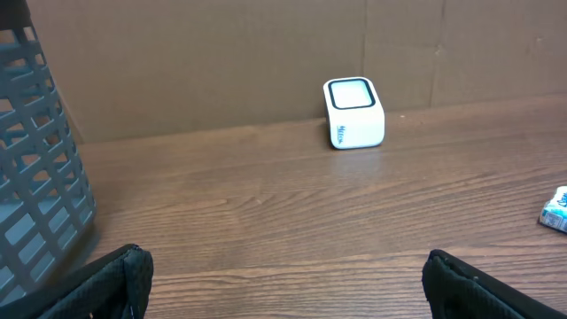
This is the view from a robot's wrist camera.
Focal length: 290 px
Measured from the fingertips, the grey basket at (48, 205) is two hundred eighty-eight millimetres away.
